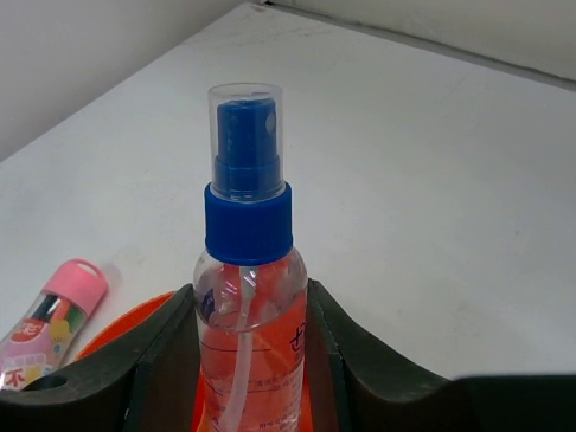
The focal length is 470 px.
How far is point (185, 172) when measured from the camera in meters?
0.47

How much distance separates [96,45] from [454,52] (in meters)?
0.50

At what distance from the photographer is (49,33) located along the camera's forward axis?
64.3 centimetres

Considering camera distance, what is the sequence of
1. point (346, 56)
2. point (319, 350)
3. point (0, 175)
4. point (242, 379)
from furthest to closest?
point (0, 175) → point (346, 56) → point (242, 379) → point (319, 350)

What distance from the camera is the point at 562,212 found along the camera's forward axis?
30.9 centimetres

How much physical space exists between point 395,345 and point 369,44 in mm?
372

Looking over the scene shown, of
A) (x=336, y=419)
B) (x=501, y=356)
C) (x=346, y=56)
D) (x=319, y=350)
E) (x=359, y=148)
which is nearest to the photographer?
(x=336, y=419)

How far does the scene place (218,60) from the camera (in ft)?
2.07

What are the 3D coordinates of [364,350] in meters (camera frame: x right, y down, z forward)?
(0.014, 0.026, 0.088)

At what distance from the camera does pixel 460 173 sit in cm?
35.9

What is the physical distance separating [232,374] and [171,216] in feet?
1.05

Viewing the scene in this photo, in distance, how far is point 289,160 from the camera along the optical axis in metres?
0.43

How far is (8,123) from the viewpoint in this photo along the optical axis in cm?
66.4

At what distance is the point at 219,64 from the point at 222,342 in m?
0.55

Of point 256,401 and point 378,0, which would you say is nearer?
point 256,401

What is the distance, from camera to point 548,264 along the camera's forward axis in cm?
28.6

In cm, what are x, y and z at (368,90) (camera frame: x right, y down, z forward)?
(7.9, -12.4, 47.1)

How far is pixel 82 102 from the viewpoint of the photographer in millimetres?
706

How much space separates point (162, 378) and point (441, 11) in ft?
1.62

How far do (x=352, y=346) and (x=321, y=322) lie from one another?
1.5 centimetres

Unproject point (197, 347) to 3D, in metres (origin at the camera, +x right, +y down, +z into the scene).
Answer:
(-0.024, 0.035, 0.122)

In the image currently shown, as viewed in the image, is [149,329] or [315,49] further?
[315,49]

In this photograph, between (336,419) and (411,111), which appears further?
(411,111)
